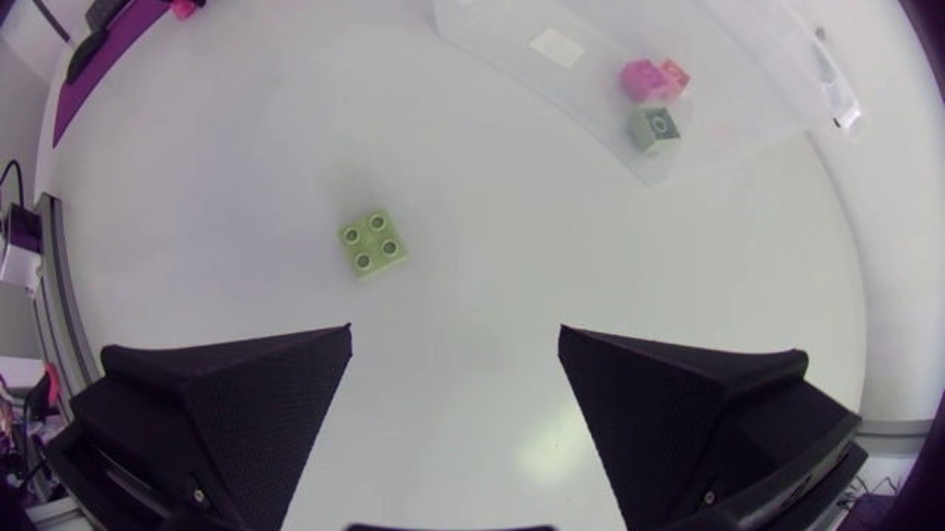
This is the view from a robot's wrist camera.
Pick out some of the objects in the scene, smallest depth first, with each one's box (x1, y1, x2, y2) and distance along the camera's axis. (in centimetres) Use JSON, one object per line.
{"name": "light green toy block", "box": [338, 209, 408, 282], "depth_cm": 18.4}
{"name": "light green toy block", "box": [629, 108, 681, 153], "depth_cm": 21.4}
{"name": "pink toy block", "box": [620, 59, 669, 102], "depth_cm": 22.2}
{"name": "pink toy block", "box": [662, 59, 691, 102], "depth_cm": 23.1}

